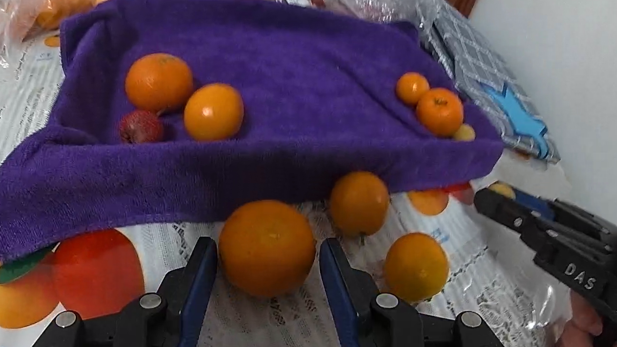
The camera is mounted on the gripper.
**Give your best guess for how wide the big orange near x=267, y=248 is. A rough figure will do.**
Around 4 cm.

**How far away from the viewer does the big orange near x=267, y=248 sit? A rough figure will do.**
Around 11 cm.

